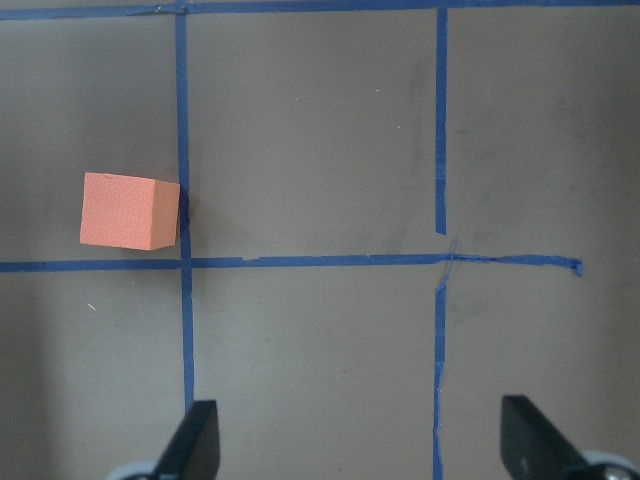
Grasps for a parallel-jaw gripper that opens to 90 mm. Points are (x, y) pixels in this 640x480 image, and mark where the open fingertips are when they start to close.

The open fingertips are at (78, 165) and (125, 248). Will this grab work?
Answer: No

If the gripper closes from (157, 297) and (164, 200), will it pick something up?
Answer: No

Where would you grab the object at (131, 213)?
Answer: [[127, 162], [135, 258]]

